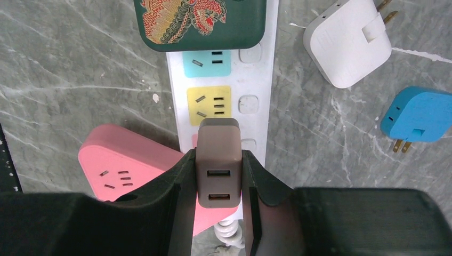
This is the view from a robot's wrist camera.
<question>If a pointer landed on the power strip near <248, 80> when it was meant for the white adapter near <346, 40>, which direction would correct it, right or left?</question>
<answer>Right.</answer>
<question>From which side should air be blown at the blue two-pin plug to move it toward the photo's middle, left or right?</question>
<answer>Right.</answer>
<question>If the blue two-pin plug were nudged toward the picture's centre line, which way would it travel, right or left?</question>
<answer>Left.</answer>
<question>In a pixel editor, which arrow, right or left, would you hold to drag a marker placed on the white adapter near <346, 40> over to the power strip?</question>
<answer>Left.</answer>
